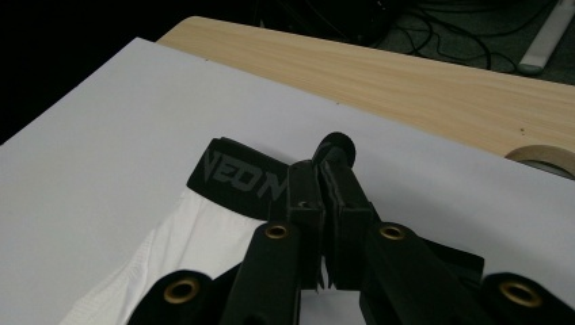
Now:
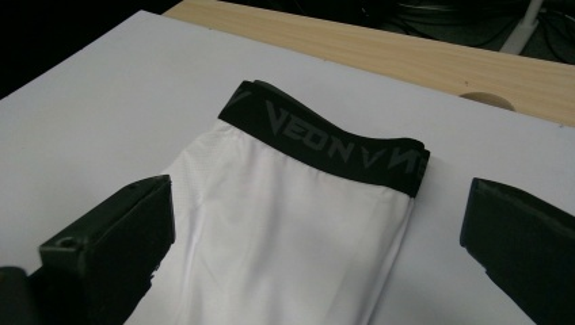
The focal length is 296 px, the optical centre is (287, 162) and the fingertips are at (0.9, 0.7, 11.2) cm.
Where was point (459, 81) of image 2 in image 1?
[511, 128]
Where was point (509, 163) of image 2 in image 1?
out of view
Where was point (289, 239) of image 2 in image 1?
out of view
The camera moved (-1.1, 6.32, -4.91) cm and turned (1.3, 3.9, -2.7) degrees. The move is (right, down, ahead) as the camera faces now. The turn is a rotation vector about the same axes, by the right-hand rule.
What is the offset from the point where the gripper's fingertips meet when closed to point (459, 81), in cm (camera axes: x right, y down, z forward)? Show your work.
Match in image 1: (511, 128)
Lens distortion: small
Without the rotation = (511, 128) rotated by (-1.3, -3.9, 2.7) degrees = (482, 146)
Shift in y = 146 − 81 = 65 px
Pixels from centre = 146 − 162 = -16 px
Depth = (focal length × move down − pixels from centre × move ahead) / shift = (296 × 6.32 − (-16) × (-4.91)) / 65 = (1870.72 − 78.56) / 65 = 1792.16 / 65 = 27.6 cm
Right of the camera = (x − centre x) × depth / focal length = (459 − 287) × 27.6 / 296 = 16.0 cm
Down from the camera = (y − centre y) × depth / focal length = (81 − 162) × 27.6 / 296 = -7.6 cm
From the fingertips = (right, down, depth) − fingertips = (16.0, -7.6, 27.6) − (0.9, 0.7, 11.2) = (15.1, -8.3, 16.4) cm
Between the fingers? no
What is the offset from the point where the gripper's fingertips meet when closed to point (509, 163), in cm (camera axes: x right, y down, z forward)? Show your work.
Match in image 1: out of view, so can't triangulate
Depth by eye ≈ 19.0 cm
Right of the camera ≈ 14.4 cm
Down from the camera ≈ 0.1 cm
From the fingertips = (right, down, depth) − fingertips = (14.4, 0.1, 19.0) − (0.9, 0.7, 11.2) = (13.5, -0.6, 7.8) cm
Between the fingers? no
